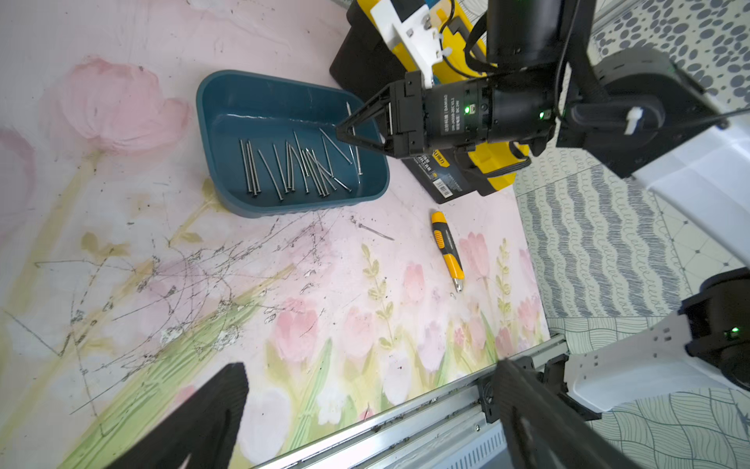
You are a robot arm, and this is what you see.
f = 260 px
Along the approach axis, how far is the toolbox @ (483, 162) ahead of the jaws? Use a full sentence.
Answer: The approach-axis offset between the TCP and the toolbox is 36.5 centimeters.
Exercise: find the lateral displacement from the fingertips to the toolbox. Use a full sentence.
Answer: The left-right offset of the toolbox with respect to the end effector is 18.5 centimeters right.
